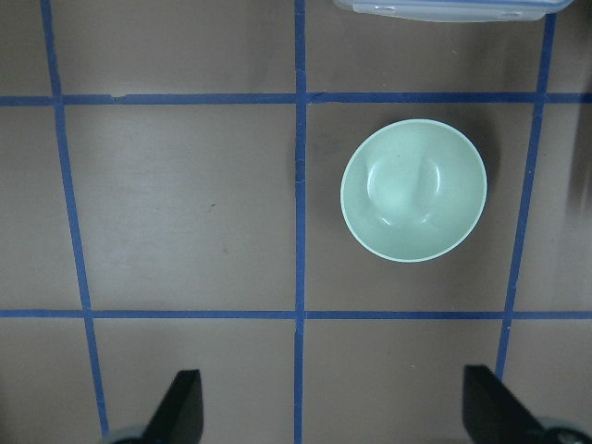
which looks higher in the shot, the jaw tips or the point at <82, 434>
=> In the shot, the jaw tips appear higher than the point at <82, 434>.
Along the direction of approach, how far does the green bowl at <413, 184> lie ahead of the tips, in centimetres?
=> 29.4 cm along the approach axis.
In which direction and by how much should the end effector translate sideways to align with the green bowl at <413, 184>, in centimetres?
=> That's 10.7 cm right.
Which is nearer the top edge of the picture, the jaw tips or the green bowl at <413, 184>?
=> The green bowl at <413, 184> is closer to the top edge than the jaw tips.
